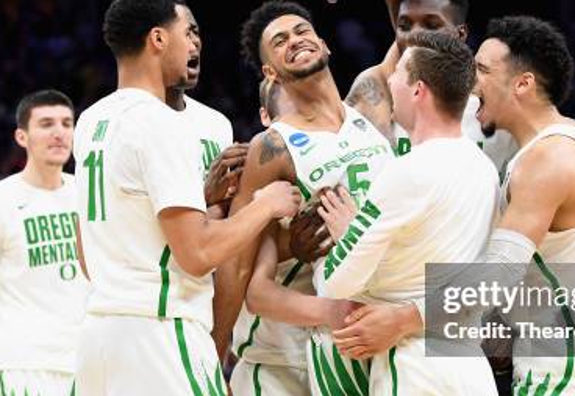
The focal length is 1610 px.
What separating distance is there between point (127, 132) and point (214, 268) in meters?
0.58

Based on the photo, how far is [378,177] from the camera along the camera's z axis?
578cm

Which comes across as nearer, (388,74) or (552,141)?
(552,141)

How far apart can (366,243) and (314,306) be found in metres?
0.45

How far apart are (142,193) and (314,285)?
927 millimetres

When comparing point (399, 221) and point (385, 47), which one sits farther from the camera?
point (385, 47)

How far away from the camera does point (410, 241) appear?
228 inches

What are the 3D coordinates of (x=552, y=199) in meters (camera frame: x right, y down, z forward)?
(0.96, 0.01, 5.81)

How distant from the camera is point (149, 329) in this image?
5.76 metres

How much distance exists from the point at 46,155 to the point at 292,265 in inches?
95.5

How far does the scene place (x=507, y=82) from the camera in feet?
20.6

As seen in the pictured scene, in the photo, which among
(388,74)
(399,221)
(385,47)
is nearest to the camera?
(399,221)

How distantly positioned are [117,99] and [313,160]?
839 millimetres

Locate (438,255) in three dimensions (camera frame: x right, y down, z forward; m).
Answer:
(0.54, 0.21, 5.79)

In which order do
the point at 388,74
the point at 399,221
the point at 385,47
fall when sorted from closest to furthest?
1. the point at 399,221
2. the point at 388,74
3. the point at 385,47

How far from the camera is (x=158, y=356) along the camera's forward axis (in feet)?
18.8

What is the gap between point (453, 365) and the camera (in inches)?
225

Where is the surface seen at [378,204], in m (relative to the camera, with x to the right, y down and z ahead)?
(0.32, 0.02, 5.69)

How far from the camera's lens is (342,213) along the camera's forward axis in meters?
6.04

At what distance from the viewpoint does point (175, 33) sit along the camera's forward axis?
19.8 feet

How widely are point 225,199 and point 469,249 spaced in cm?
105

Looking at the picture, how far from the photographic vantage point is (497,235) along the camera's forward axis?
226 inches

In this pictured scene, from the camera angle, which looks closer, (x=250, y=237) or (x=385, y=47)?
(x=250, y=237)
